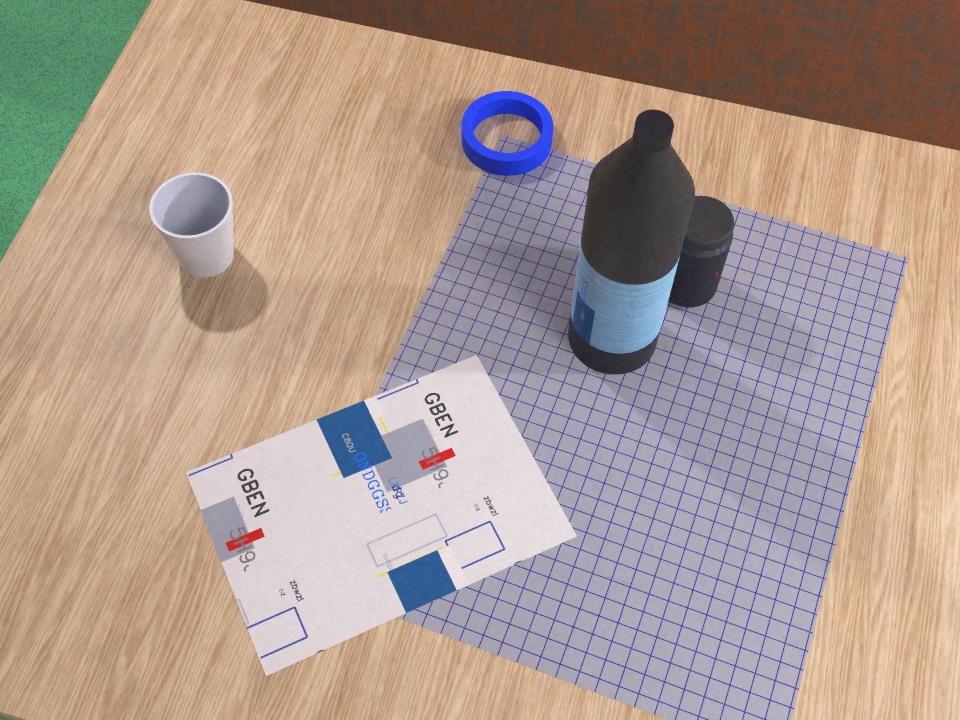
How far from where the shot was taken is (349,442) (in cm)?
116.2

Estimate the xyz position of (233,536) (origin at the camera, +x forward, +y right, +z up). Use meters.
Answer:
(1.113, -0.221, -0.158)

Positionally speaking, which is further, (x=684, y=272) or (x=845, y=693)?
(x=684, y=272)

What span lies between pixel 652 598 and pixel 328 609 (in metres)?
0.283

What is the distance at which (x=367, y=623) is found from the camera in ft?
3.522

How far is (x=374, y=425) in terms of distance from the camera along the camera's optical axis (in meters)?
1.172

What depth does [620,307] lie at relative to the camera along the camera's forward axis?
110.2 centimetres

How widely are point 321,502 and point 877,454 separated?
520mm

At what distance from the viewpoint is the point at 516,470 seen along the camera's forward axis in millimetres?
1150

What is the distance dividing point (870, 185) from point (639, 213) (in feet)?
1.461

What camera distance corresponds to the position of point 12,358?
1.205m

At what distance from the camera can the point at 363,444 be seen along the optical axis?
1161mm

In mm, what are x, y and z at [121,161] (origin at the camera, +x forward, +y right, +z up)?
(1331, -384, 213)

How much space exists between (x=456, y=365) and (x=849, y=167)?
49.1 cm

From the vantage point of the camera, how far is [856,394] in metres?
1.196

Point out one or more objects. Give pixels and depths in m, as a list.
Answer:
- jar (702, 253): 1.163 m

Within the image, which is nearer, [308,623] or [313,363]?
[308,623]

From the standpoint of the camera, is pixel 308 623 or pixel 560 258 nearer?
pixel 308 623
